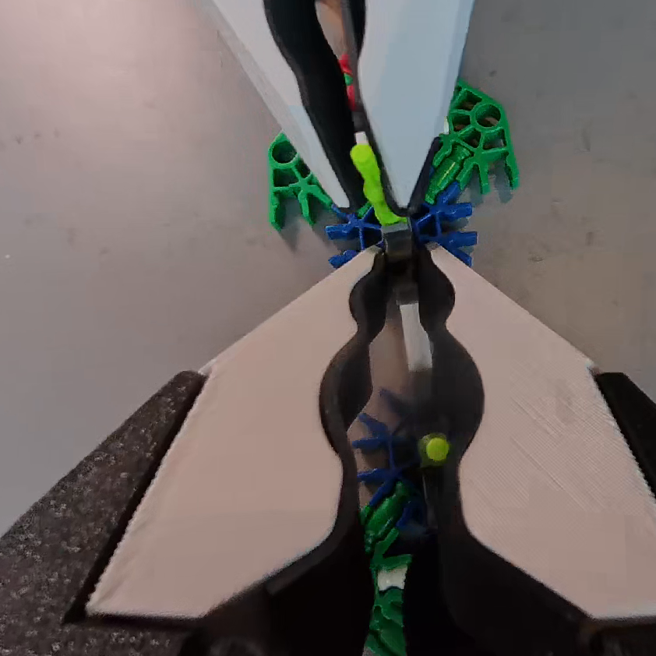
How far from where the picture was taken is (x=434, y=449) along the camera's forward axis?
0.143 metres

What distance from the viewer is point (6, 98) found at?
0.189 meters

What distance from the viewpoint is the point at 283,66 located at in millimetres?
116

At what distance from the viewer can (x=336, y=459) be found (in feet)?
0.269

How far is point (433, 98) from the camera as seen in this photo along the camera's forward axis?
0.112 m

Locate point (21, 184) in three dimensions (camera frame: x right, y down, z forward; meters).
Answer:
(-0.081, -0.039, 0.183)

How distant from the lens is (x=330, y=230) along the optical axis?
162 mm

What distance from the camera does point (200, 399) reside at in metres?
0.095

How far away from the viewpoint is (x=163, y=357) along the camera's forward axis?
6.59 inches

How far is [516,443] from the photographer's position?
82 millimetres
